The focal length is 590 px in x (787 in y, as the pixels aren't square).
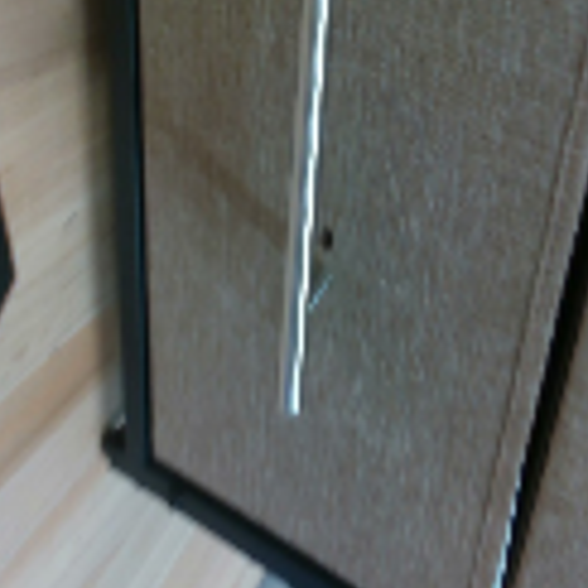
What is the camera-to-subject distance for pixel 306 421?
1.005ft

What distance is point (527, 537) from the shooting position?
274 mm

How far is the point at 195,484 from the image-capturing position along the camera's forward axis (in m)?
0.352

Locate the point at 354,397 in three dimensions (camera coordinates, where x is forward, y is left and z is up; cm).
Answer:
(29.0, -2.9, -3.8)

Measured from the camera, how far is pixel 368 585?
1.041ft

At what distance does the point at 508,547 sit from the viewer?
0.279 metres

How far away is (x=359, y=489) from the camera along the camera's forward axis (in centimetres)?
30.4

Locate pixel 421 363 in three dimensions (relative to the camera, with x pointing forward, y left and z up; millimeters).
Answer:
(270, -58, -24)

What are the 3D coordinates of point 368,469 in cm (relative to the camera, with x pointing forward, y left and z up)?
(29.8, -3.7, -6.6)

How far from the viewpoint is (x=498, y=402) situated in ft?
0.851

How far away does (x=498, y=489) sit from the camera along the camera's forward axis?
0.270 metres

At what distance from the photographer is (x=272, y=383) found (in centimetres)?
30.8
